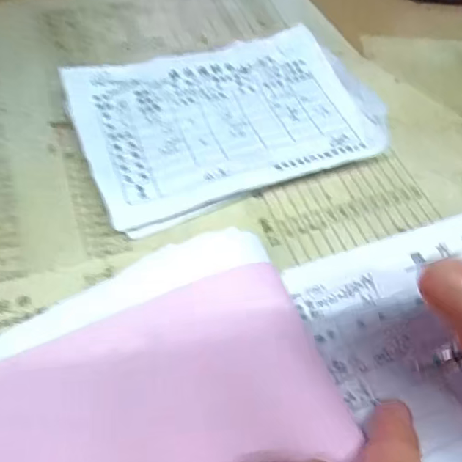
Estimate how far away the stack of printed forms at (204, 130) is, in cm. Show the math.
Edge pixels: (98, 189), (374, 93)
Actual size ≈ 15.6 cm
Size in the image = sqrt((374 - 98)^2 + (189 - 93)^2) = 292 px
Focal length ≈ 490 px
Distance = focal length * actual size / size in the image = 490 * 15.6 / 292 = 26.2 cm
